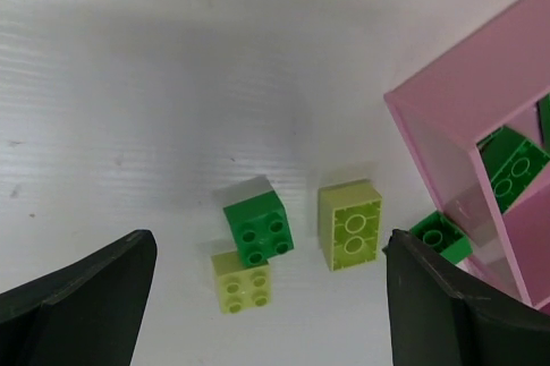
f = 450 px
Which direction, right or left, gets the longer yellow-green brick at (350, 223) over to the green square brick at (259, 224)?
left
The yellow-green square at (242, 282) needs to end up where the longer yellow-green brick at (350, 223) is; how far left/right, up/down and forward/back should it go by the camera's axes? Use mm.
right 63 mm, up 34 mm, forward 1 mm
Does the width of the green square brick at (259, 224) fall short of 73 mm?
yes
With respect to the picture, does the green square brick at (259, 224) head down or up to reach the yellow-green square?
down
